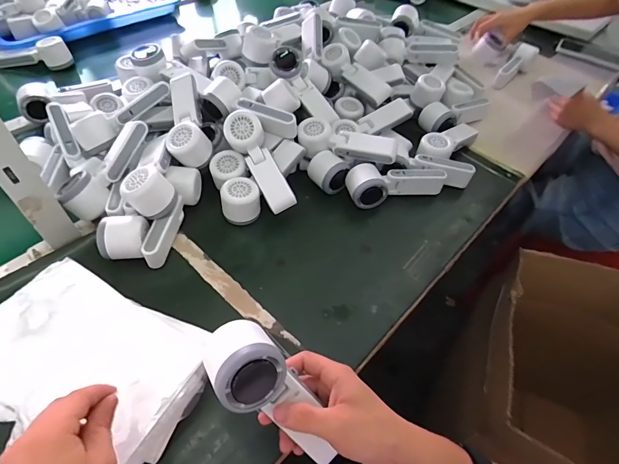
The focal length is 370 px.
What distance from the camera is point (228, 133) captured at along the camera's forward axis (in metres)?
0.57

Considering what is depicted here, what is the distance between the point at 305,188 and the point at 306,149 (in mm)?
66

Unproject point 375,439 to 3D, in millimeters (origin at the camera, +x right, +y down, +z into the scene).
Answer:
(56, 177, 318)

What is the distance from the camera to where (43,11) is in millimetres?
896

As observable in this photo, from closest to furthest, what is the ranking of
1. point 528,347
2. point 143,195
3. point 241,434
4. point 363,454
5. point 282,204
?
point 363,454 → point 241,434 → point 143,195 → point 282,204 → point 528,347

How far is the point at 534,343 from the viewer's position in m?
1.02

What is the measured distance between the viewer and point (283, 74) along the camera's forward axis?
66.2 cm

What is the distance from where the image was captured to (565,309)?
2.896 feet

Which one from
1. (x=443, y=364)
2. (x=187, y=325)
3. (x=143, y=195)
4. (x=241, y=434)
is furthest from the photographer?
(x=443, y=364)

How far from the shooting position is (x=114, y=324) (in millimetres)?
420

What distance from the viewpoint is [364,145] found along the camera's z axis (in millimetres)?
611

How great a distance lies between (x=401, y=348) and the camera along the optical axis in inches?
38.59

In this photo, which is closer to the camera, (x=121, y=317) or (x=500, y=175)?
(x=121, y=317)

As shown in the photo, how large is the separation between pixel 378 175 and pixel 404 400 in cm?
62.6

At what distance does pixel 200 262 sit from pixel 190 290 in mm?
46

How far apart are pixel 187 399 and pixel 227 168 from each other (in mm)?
337

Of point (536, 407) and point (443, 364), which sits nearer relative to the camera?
point (443, 364)

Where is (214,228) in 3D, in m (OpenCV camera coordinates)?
(-0.148, -0.005, 0.580)

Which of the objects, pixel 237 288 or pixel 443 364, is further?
pixel 443 364

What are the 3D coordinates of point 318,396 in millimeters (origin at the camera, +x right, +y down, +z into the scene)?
(9, 159, 363)

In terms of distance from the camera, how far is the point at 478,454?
34.9cm

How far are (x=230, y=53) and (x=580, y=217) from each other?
85.4cm

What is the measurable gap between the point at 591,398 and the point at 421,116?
0.91m
